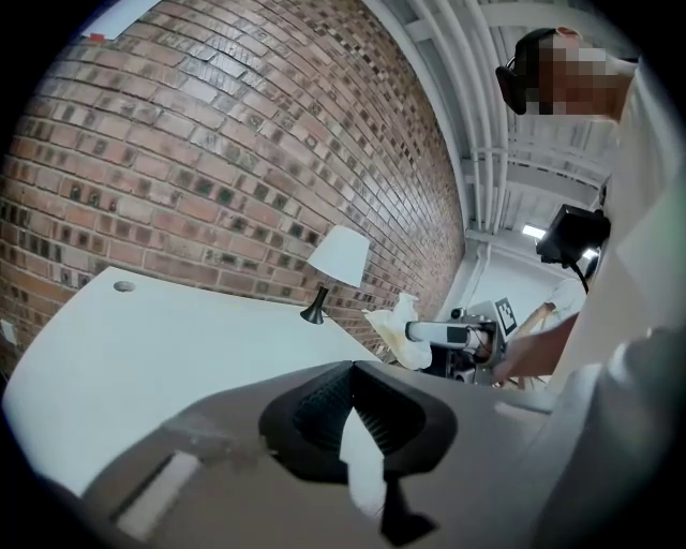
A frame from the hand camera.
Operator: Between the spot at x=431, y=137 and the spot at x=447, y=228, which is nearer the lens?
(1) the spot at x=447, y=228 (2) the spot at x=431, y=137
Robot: 2
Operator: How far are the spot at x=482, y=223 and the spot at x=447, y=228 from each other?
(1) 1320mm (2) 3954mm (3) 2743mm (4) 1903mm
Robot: 1
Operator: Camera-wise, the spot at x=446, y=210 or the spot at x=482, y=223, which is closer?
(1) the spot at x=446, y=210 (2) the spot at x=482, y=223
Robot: 1
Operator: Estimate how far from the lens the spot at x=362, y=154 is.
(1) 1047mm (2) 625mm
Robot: 2
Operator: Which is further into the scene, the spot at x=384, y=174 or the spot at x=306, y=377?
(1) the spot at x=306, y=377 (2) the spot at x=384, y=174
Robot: 2
